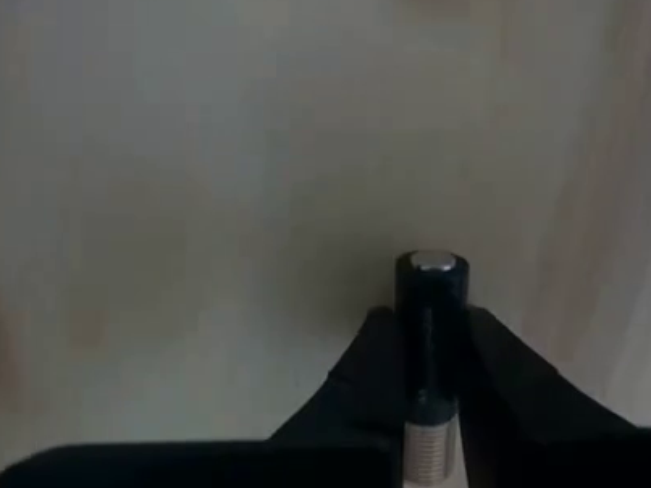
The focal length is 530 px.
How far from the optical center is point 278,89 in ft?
0.340

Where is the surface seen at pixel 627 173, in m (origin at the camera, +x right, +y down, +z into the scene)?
(0.066, -0.015, 0.109)

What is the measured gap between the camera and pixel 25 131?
105 millimetres

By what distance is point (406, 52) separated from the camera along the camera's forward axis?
102mm

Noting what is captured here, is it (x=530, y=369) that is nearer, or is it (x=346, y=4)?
(x=530, y=369)

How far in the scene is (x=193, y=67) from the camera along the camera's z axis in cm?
10.2

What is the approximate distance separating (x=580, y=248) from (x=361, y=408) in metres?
0.074

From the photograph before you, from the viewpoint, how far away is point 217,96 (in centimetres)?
10.4

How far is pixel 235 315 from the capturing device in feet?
0.377

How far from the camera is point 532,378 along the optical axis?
7.1 cm

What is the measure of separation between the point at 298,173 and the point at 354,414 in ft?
0.187

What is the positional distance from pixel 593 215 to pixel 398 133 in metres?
0.048

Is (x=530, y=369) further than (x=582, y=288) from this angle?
No

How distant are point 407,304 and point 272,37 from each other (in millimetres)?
57

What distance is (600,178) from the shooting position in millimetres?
109

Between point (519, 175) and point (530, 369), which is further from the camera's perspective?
point (519, 175)

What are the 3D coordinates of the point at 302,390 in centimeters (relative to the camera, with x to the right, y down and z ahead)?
(-0.5, 3.3, 12.0)

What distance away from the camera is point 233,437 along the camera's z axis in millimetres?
122

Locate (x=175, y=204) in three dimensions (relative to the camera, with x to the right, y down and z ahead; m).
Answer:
(-0.030, -0.008, 0.109)

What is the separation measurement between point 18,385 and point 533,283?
11.5 centimetres

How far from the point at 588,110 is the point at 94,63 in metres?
0.099
